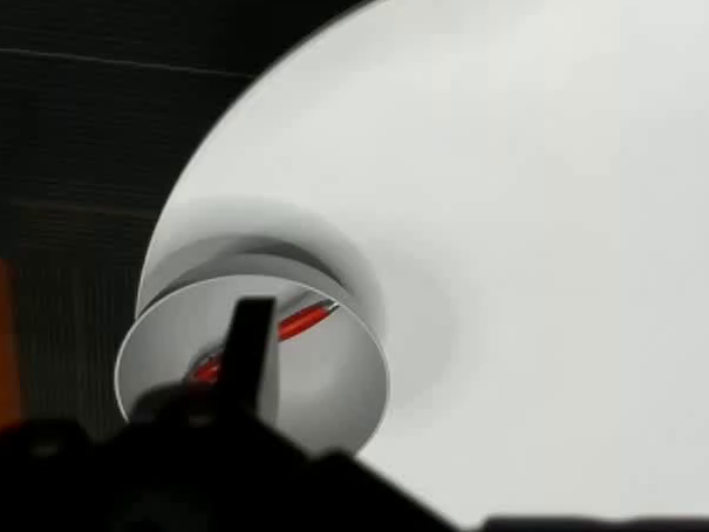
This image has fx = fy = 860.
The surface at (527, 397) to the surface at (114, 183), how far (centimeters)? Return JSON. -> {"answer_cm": 92.1}
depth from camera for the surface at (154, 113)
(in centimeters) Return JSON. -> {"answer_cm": 130.6}
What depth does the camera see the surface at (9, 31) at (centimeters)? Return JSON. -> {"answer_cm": 123.2}
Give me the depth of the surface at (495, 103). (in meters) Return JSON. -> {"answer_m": 0.523}
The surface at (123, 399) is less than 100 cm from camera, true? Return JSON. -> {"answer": true}
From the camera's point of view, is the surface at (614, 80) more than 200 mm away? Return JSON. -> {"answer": true}
